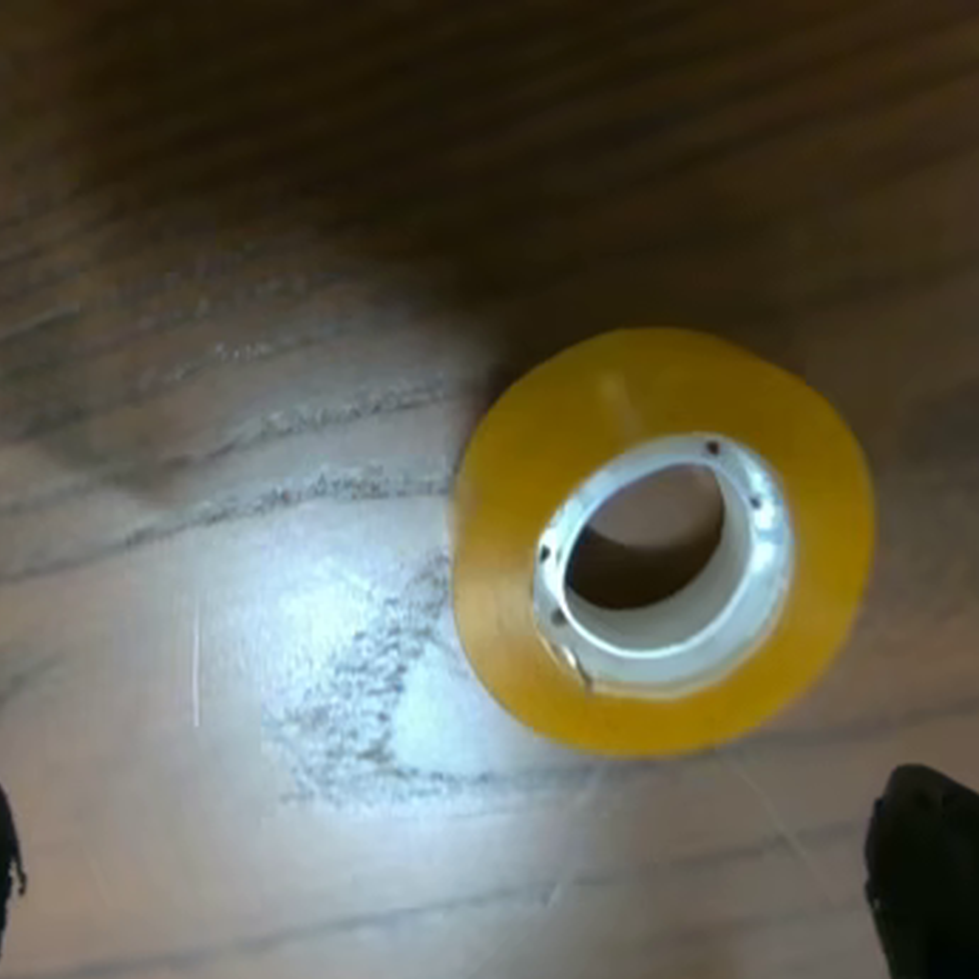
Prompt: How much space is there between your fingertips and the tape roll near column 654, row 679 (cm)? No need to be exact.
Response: around 4 centimetres

